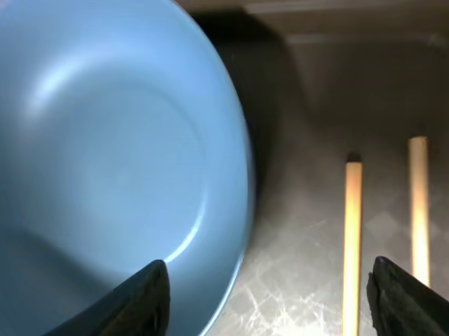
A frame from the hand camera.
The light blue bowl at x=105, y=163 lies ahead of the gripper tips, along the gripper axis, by 10 cm.
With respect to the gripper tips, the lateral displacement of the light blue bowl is 10 cm left.
